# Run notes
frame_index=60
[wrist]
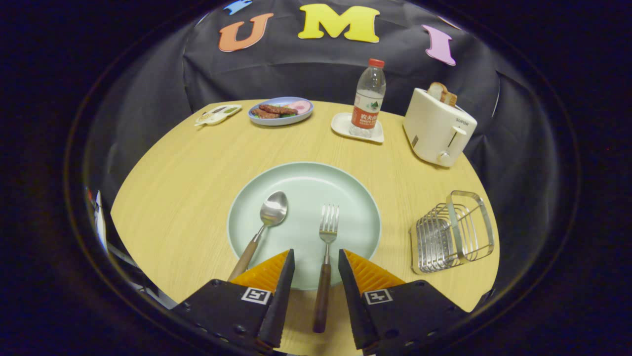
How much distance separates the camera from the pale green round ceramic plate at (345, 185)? 0.242 m.
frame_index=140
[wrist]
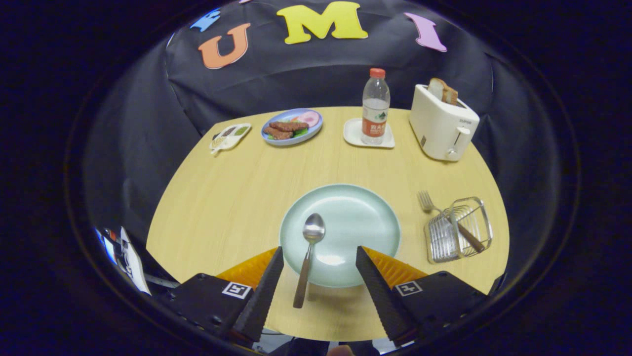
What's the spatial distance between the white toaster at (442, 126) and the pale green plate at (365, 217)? 0.281 m.
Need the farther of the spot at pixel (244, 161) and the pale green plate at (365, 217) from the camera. The spot at pixel (244, 161).
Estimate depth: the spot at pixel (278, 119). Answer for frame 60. 0.364 m.
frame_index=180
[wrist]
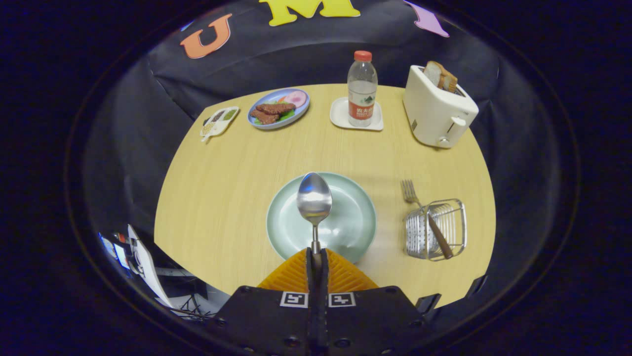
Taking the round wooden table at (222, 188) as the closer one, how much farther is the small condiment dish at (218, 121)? 0.104 m.
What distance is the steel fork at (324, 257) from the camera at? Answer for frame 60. 0.164 m.
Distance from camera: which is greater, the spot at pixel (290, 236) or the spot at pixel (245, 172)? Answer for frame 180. The spot at pixel (245, 172).
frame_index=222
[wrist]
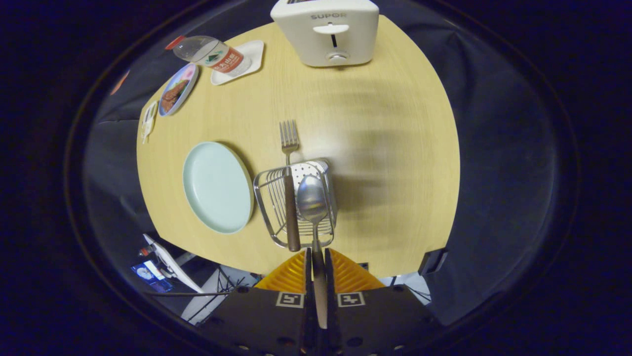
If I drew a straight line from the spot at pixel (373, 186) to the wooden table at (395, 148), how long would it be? 0.077 m.
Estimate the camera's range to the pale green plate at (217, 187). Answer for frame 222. 0.276 m.
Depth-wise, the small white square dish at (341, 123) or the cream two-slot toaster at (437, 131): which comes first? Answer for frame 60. The cream two-slot toaster.
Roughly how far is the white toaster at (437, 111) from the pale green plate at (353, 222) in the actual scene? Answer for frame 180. 0.302 m.
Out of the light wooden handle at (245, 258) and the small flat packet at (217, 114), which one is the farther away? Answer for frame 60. The small flat packet.
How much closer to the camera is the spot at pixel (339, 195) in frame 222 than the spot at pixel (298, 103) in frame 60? 0.226 m.
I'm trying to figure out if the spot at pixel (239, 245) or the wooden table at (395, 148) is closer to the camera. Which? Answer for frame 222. The wooden table at (395, 148).
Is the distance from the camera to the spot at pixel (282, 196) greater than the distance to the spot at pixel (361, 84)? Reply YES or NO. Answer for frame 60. NO.
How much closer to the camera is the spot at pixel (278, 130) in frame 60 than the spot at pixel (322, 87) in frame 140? 0.193 m.
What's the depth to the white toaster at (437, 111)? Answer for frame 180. 0.218 m.
